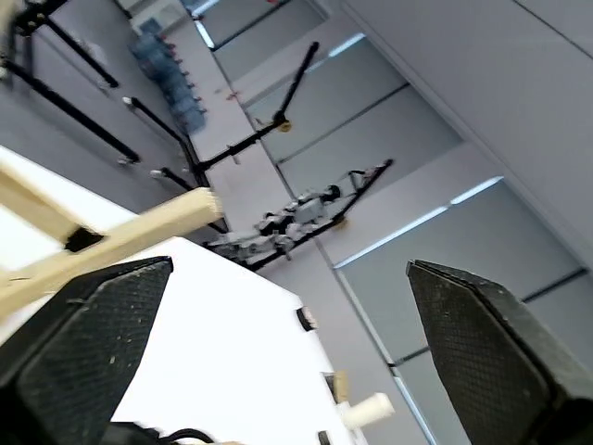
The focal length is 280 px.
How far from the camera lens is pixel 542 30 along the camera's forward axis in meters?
1.540

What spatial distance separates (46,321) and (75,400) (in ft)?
0.062

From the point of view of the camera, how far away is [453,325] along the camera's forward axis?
0.073m

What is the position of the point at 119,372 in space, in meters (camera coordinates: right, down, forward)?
(-0.047, 0.034, 0.075)

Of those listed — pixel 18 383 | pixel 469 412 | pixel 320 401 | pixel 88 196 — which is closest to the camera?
pixel 18 383

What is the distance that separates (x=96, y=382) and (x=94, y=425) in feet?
0.047

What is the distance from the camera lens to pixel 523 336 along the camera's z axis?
0.057 meters

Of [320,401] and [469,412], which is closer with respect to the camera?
[469,412]

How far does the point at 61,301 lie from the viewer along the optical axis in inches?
2.39

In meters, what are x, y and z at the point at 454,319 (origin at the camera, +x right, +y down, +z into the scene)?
(0.041, 0.020, 0.073)

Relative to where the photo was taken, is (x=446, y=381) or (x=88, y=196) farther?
(x=88, y=196)

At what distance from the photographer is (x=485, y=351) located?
6.1 centimetres

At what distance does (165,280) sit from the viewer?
9.8 centimetres

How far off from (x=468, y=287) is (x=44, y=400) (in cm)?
9.4

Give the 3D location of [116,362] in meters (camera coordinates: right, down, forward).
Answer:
(-0.046, 0.031, 0.073)

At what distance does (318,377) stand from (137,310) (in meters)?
1.095

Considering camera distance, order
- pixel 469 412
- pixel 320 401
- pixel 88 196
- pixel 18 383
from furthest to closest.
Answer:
pixel 320 401 > pixel 88 196 > pixel 469 412 > pixel 18 383

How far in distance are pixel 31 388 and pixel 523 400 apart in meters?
0.089

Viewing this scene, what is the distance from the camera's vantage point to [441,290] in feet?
0.270

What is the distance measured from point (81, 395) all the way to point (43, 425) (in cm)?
1.0

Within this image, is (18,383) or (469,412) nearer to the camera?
(18,383)

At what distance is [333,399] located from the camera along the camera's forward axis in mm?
1088

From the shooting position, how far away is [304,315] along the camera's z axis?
1215 mm
